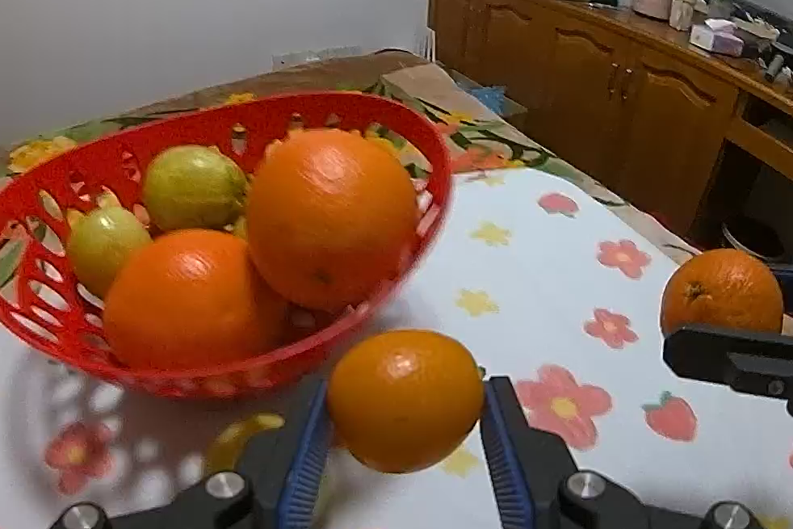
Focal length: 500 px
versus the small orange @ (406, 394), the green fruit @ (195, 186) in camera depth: farther
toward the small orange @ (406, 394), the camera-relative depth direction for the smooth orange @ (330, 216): closer
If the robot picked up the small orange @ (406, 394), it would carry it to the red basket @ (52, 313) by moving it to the left in the frame.
